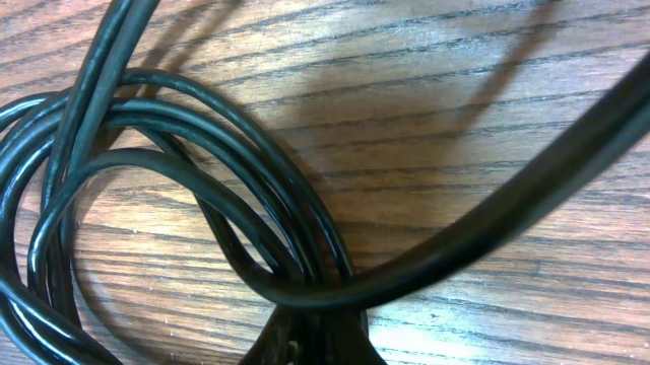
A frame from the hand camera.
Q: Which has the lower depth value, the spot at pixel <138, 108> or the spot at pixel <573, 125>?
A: The spot at pixel <573, 125>.
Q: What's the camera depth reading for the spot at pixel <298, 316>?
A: 73 mm.
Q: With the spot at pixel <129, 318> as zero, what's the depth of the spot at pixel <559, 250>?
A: -39 mm.
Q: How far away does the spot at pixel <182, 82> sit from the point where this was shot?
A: 97 mm.
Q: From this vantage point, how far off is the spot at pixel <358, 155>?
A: 93 mm.
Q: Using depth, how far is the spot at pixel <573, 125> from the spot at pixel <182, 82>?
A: 105 mm.
